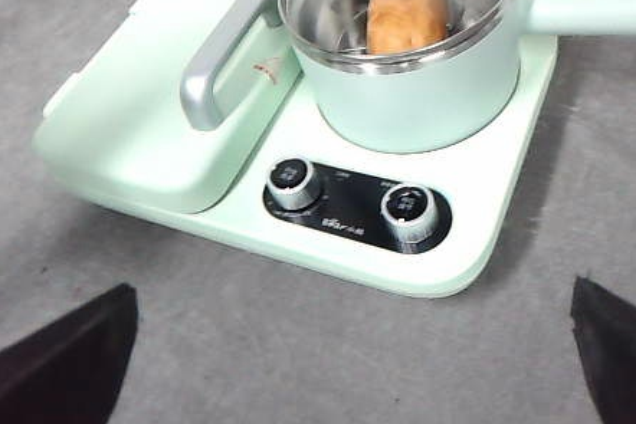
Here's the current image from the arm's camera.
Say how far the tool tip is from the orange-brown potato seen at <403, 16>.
It's 308 millimeters.
